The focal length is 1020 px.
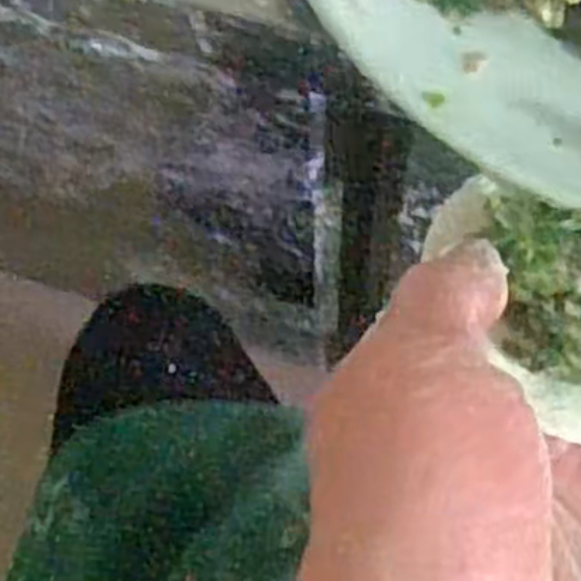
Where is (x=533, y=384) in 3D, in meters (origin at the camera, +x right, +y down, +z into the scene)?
(0.061, 0.023, 0.262)

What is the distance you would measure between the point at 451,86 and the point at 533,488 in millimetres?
121

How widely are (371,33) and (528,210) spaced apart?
0.219ft

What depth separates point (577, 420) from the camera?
26.0 centimetres

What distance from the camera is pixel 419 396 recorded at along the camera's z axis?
0.690 feet

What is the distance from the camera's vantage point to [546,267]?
0.27 m

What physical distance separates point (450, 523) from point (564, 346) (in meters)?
0.07

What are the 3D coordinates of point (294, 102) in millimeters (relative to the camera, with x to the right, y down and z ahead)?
(1, -75, 398)

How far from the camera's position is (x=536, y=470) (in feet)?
0.70

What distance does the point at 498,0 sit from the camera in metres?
0.30

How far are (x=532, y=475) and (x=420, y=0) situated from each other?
146 millimetres

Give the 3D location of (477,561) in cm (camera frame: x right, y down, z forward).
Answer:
(3.6, 5.2, 20.6)

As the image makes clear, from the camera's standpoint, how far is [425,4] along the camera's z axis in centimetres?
29.3

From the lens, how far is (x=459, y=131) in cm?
27.7

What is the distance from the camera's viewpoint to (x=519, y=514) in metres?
0.21
